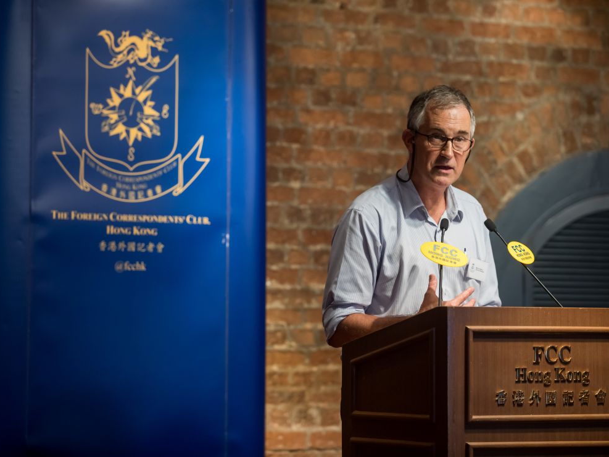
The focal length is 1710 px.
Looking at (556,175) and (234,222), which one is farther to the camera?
(556,175)

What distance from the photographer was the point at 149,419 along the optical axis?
5030 millimetres

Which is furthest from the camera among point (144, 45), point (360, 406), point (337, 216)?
point (337, 216)

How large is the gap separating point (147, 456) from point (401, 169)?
135cm

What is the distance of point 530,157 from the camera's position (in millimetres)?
8783

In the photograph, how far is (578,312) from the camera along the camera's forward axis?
147 inches

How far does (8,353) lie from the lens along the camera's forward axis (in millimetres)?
4864

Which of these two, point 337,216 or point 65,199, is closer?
point 65,199

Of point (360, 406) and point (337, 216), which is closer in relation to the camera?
point (360, 406)

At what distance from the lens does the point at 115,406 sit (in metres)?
4.99

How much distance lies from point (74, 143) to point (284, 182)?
3.07 metres

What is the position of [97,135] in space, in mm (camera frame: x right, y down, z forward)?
(-618, -277, 5105)

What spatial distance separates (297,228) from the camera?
8086 millimetres

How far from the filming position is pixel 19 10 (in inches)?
197

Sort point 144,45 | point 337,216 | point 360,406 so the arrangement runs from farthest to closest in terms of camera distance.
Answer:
1. point 337,216
2. point 144,45
3. point 360,406

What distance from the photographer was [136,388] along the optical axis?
504cm

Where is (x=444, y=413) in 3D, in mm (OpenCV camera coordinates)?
(285, 376, 3483)

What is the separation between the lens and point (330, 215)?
26.8 ft

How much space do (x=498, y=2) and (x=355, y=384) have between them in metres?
4.83

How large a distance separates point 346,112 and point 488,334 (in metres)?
4.79

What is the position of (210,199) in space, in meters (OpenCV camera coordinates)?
(-0.29, -0.09, 5.26)

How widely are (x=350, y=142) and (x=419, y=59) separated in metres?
0.62

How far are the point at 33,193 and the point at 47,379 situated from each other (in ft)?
1.77
